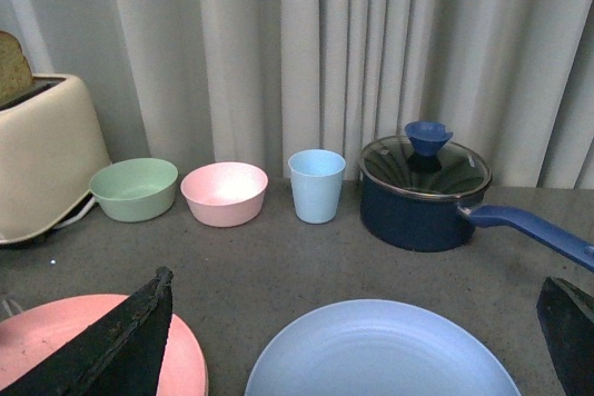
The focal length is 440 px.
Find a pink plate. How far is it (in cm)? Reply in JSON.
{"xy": [23, 339], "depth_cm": 39.5}
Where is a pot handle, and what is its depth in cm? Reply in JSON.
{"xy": [593, 257], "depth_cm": 40.8}
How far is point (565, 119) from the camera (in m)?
0.650
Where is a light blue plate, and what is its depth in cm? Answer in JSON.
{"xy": [363, 374], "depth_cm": 39.2}
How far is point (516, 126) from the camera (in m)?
0.665
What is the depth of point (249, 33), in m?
0.598
